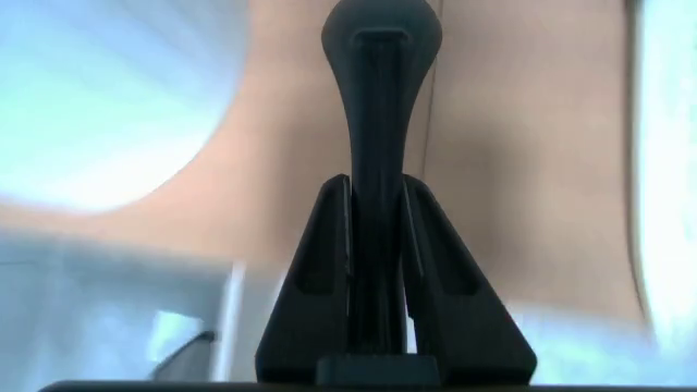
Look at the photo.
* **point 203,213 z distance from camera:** 193 mm
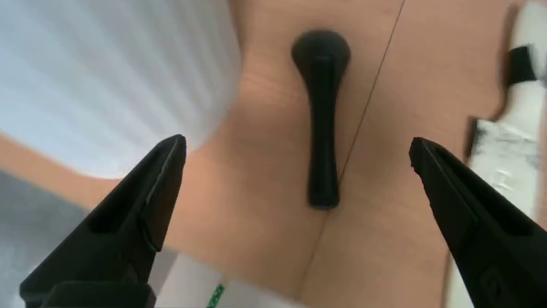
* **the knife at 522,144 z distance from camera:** 212 mm
